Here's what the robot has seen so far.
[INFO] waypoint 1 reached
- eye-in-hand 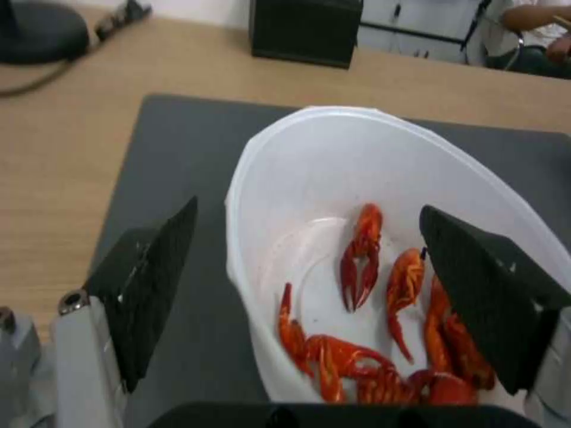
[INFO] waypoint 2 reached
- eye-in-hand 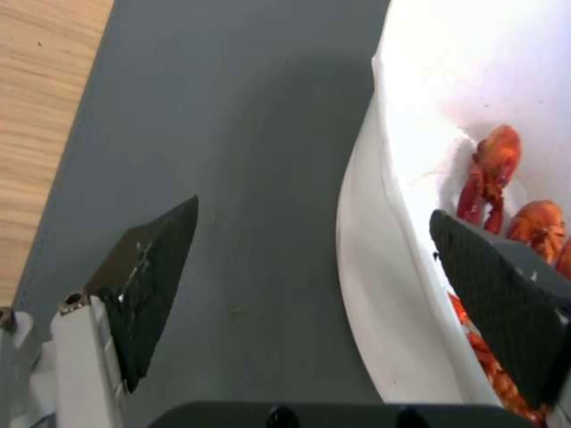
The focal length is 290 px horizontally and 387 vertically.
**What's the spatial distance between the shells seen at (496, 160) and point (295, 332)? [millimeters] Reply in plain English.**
Approximately 172 mm.

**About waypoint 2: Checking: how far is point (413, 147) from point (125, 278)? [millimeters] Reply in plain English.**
Around 196 mm.

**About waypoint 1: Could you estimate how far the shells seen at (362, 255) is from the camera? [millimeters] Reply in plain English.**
Approximately 278 mm.

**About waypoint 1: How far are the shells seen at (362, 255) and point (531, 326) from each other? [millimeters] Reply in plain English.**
~202 mm

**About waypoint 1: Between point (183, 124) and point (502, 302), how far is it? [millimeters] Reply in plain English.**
My estimate is 382 mm.

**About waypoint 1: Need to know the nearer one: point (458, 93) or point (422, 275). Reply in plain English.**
That would be point (422, 275).

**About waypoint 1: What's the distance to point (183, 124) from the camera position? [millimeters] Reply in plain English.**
Roughly 389 mm.

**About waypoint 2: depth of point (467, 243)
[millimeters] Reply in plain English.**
100 mm or so.

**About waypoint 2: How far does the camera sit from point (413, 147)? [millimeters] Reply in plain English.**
The depth is 209 mm.

